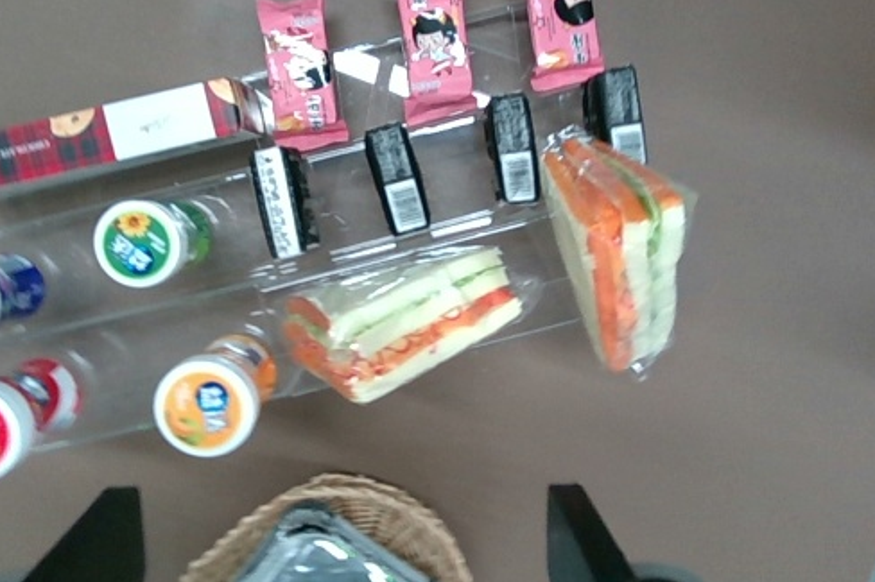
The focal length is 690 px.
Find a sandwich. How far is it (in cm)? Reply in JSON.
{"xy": [377, 330], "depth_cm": 36.5}
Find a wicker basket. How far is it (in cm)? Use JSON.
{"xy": [377, 509], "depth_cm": 58.5}
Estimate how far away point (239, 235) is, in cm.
59.2
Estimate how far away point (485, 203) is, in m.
0.60
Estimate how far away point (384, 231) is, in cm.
59.5
